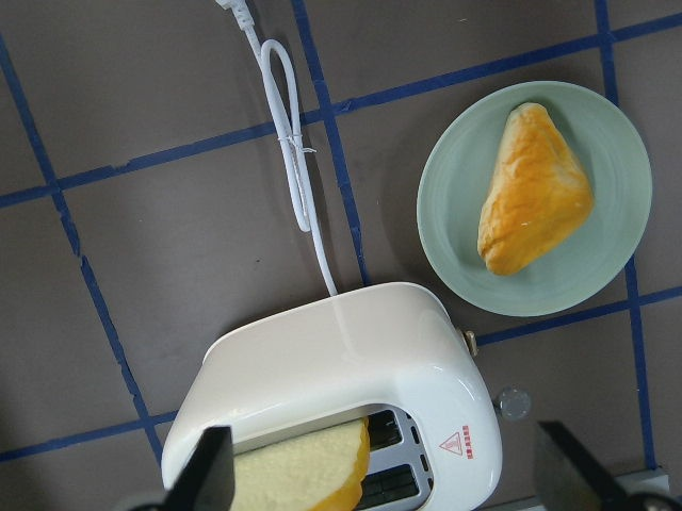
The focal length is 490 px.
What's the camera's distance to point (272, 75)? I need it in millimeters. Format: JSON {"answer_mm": 395}
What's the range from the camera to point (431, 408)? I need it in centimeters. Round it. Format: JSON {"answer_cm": 31}
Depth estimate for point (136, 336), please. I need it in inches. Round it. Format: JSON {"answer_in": 18}
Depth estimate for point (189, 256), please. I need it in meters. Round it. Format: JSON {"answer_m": 0.44}
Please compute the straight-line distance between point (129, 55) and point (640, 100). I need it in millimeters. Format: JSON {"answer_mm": 430}
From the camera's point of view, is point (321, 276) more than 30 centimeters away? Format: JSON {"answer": true}
